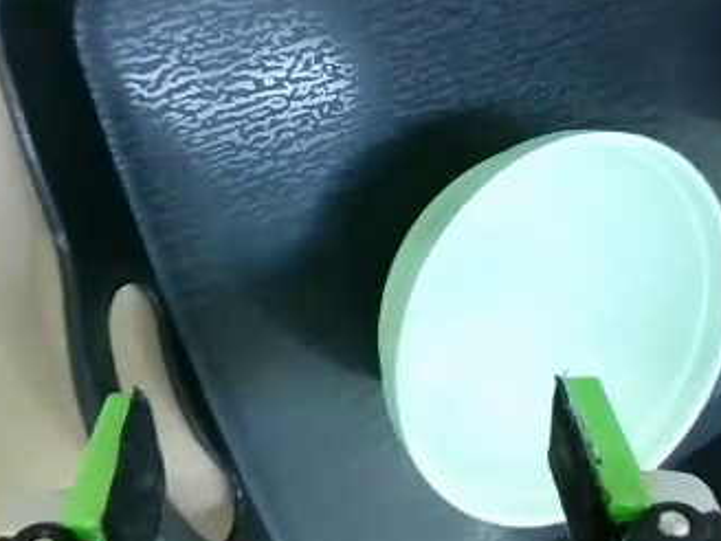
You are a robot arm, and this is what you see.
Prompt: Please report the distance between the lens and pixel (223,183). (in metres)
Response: 0.217

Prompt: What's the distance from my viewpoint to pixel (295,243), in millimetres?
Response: 230

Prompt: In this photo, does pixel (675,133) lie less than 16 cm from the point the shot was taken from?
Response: No.

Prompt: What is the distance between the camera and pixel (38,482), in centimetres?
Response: 22.3

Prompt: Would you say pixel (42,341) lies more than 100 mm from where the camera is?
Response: Yes.

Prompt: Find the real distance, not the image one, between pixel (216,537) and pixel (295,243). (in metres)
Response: 0.101

